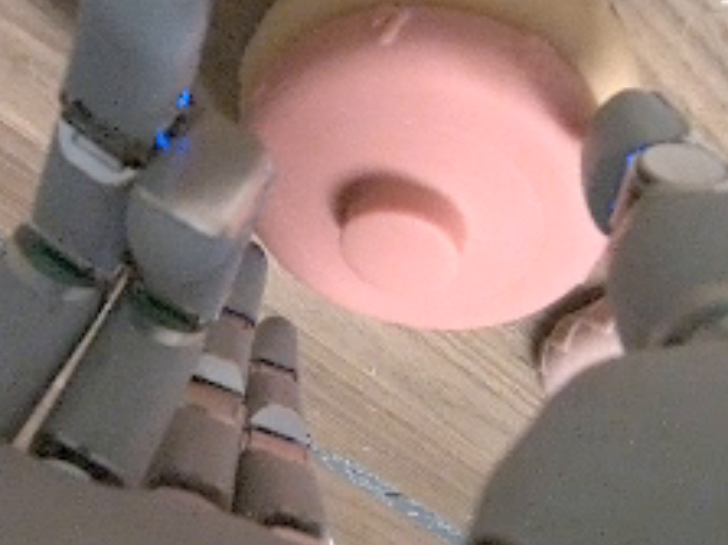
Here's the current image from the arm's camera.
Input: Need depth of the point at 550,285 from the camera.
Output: Approx. 16.5 cm
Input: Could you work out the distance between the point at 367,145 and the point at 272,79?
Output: Approx. 2.3 cm
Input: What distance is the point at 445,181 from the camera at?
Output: Approx. 15.1 cm
